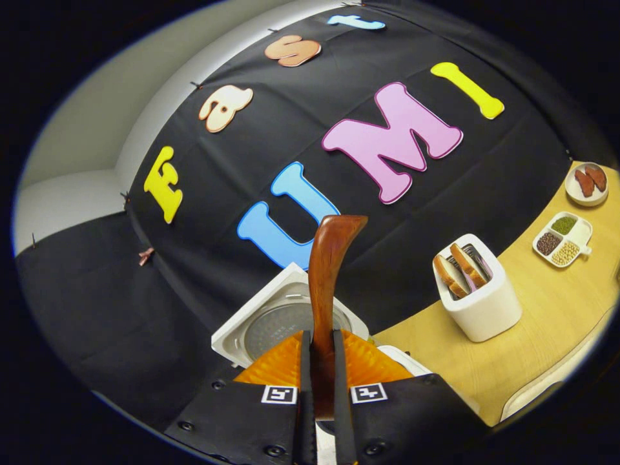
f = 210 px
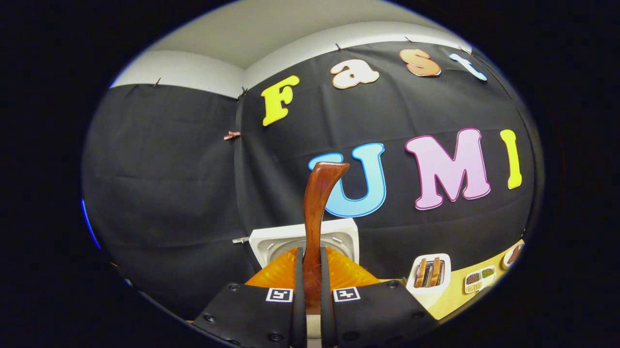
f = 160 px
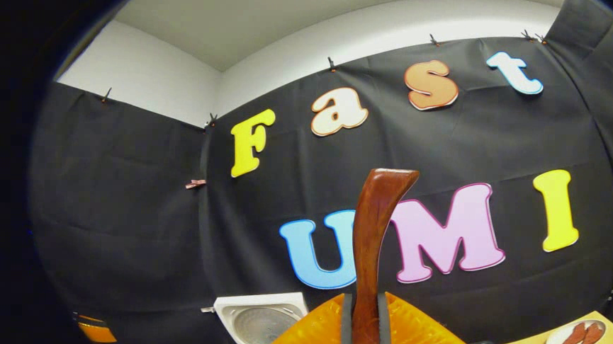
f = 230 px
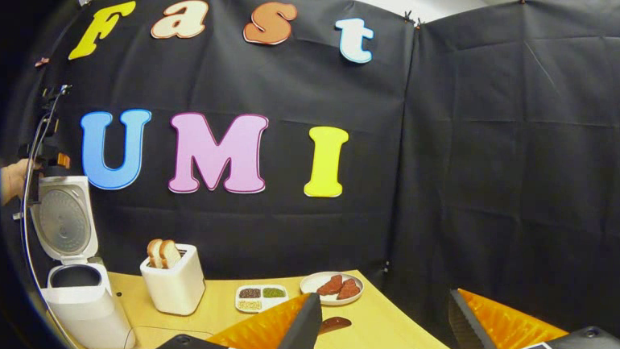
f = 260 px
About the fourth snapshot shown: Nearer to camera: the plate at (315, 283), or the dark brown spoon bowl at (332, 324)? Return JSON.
{"value": "dark brown spoon bowl"}
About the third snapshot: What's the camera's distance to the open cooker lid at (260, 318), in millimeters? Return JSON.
{"value_mm": 519}
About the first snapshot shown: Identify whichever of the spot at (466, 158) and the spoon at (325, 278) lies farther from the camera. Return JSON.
{"value": "spot at (466, 158)"}
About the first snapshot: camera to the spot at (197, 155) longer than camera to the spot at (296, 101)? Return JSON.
{"value": true}
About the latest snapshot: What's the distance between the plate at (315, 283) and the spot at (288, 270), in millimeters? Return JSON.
{"value_mm": 236}
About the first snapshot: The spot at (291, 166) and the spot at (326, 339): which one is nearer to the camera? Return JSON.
{"value": "spot at (326, 339)"}
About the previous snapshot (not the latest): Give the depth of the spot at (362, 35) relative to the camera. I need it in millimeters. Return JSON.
{"value_mm": 1116}
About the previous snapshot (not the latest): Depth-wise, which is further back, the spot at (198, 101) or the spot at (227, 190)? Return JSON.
{"value": "spot at (198, 101)"}
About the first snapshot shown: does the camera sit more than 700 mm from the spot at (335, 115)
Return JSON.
{"value": false}
